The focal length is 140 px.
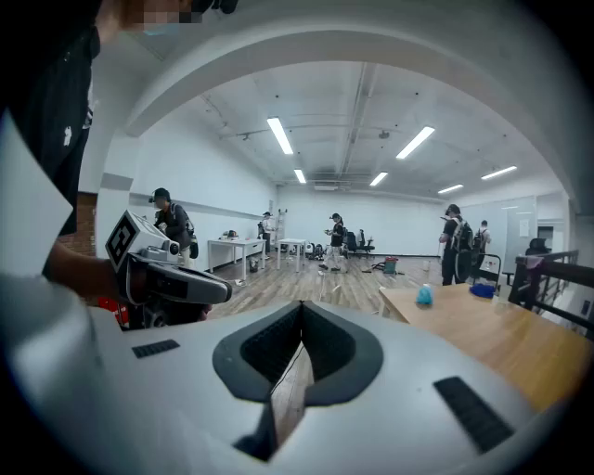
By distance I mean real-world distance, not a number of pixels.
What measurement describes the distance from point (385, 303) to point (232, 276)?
2.928 m

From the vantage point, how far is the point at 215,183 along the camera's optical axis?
2.817 metres

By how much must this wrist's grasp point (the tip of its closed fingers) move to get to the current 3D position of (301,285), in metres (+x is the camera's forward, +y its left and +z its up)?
(2.574, 0.002, -0.998)

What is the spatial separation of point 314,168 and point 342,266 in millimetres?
3762

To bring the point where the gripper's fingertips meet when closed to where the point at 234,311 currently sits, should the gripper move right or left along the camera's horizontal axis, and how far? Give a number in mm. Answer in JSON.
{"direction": "left", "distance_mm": 898}

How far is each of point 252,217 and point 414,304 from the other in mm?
4813

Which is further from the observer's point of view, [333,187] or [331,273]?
[333,187]

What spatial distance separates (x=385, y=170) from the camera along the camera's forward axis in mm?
4889

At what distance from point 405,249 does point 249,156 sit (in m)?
7.337

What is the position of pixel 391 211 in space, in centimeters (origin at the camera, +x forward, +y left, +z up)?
(572.8, -408.2, 97.6)

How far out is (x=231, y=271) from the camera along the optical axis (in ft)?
10.076

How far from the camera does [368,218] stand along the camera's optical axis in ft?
19.489

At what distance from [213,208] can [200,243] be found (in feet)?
2.811

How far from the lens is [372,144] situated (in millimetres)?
3414

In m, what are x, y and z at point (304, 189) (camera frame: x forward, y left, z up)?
(6.378, -0.152, 2.000)

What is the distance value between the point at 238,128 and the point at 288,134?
120.1cm

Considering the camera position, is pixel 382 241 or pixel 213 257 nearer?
pixel 213 257

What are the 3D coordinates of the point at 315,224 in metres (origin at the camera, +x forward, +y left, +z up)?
(6.367, -0.617, 0.387)

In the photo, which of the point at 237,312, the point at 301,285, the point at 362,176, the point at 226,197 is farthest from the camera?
the point at 362,176

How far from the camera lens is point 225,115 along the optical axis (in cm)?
217.5

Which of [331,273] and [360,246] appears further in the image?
[360,246]

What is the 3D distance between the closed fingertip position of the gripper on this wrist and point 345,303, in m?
2.263

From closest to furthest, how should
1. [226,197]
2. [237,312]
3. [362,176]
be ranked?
[237,312]
[226,197]
[362,176]

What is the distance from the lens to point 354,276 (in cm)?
324.7

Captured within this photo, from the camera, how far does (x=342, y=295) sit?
89.91 inches

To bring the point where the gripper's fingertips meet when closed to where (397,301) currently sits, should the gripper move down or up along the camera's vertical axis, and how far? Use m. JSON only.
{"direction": "down", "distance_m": 0.311}

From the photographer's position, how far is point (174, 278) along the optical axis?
118mm
